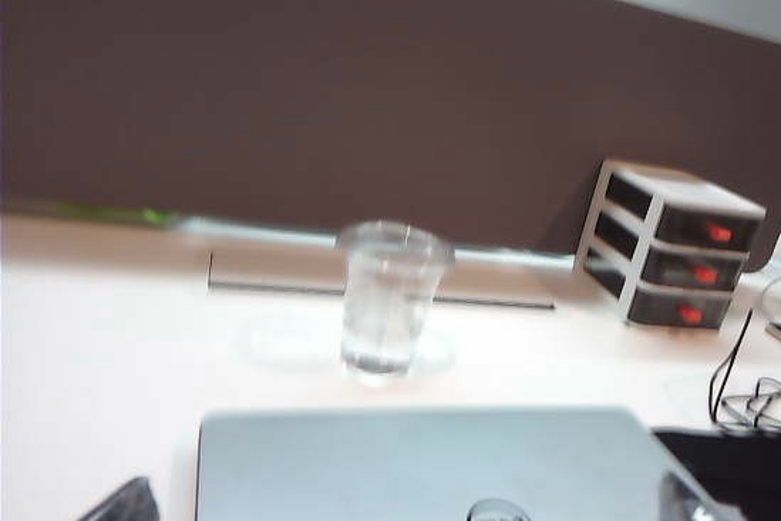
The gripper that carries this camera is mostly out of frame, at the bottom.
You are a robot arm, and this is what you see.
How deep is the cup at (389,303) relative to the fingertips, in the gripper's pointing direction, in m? Approximately 0.341 metres
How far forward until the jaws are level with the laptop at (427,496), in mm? Approximately 195 millimetres
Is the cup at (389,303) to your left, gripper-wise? Yes
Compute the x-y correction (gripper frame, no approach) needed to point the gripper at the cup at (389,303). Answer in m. 0.054 metres left; 0.201 metres down
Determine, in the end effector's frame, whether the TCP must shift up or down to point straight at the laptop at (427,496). Down
